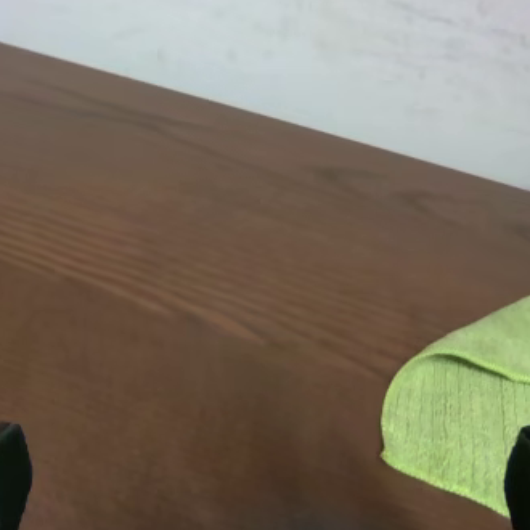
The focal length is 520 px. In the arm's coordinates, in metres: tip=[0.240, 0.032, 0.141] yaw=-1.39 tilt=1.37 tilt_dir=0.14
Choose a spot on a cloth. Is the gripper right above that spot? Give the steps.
Cloth: pixel (525, 370)
Spot straight below the gripper: below the image
Offset right in the image ≈ 0.211 m
Offset up in the image ≈ 0.179 m
Image right, in the arm's axes = (cos(yaw), sin(yaw)) = (cos(-1.39), sin(-1.39)) = (0.180, -0.984)
Image up, in the arm's axes = (-sin(yaw), cos(yaw)) = (0.984, 0.180)
Move = offset right * image right + offset up * image up = 0.211 * (0.180, -0.984) + 0.179 * (0.984, 0.180) = (0.214, -0.175) m
Target = tip + move = (0.240, 0.032) + (0.214, -0.175) = (0.454, -0.143) m
Length of the move = sqrt(0.214^2 + (-0.175)^2) = 0.276 m
Lined up (within 0.02 m)? 0.276 >= 0.02, so no
